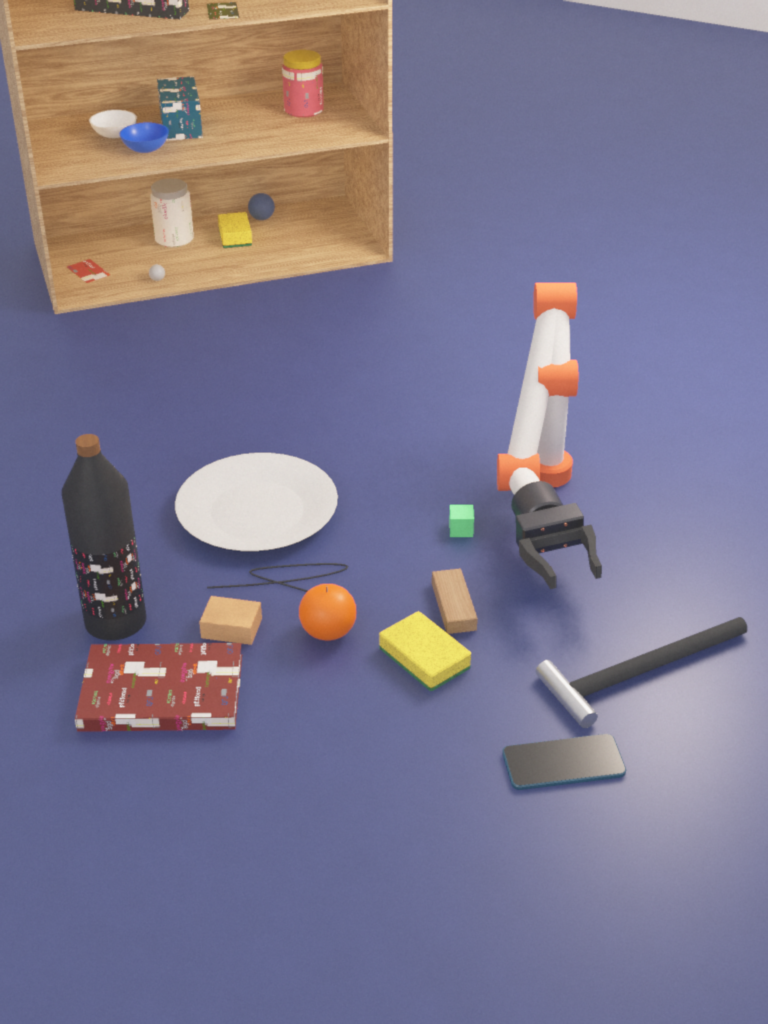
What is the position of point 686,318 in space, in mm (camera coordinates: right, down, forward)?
(573, -367, 2723)

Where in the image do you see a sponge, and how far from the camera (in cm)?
[425, 651], 195.3 cm

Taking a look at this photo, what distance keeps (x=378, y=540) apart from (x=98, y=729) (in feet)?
1.77

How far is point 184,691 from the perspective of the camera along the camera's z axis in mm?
1904

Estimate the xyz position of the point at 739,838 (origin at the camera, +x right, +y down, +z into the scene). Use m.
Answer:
(0.429, 0.394, 1.734)

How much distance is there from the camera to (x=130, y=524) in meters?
1.94

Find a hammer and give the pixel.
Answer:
(629, 669)

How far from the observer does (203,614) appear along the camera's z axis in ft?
6.60

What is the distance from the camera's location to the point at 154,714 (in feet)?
6.14

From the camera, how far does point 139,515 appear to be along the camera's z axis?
2.25 meters

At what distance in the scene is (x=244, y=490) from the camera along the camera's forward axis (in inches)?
90.13

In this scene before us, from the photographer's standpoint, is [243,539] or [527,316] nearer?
[243,539]

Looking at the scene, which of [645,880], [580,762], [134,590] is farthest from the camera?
[134,590]

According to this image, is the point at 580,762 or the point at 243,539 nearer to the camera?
the point at 580,762

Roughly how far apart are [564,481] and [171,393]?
718mm

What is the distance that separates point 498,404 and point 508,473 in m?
0.35

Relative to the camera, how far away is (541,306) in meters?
2.20

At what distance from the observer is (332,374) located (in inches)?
101.20

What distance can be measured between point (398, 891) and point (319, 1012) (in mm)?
181
